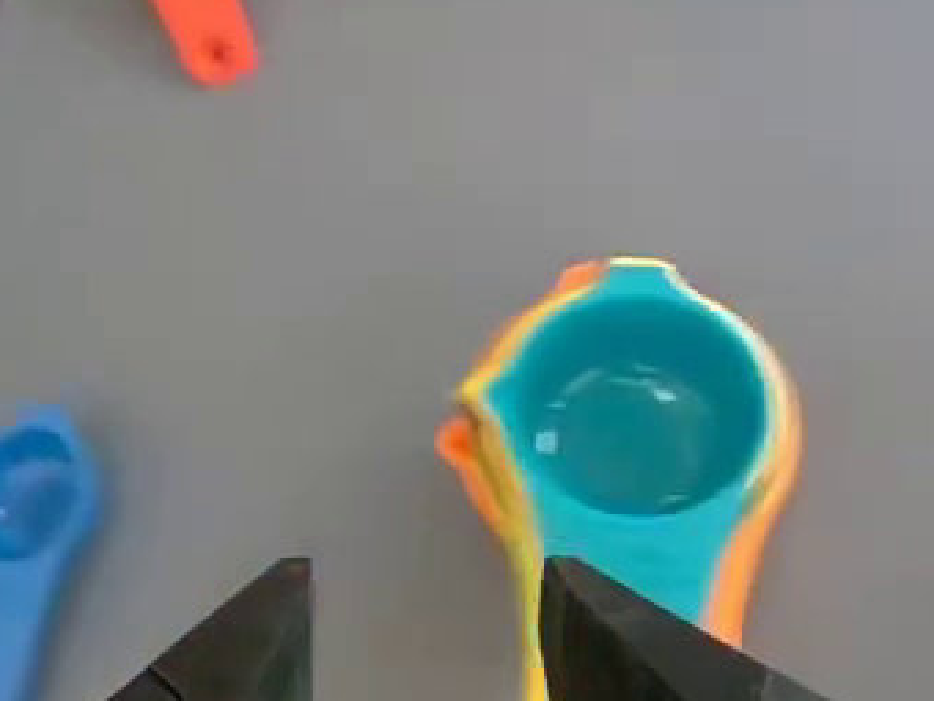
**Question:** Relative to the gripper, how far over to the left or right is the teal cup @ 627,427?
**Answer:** right by 6.6 cm

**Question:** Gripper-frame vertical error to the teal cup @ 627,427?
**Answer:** down by 2.6 cm

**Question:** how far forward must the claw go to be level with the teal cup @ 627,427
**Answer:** about 14.5 cm

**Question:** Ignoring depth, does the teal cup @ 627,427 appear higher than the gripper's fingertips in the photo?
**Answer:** yes

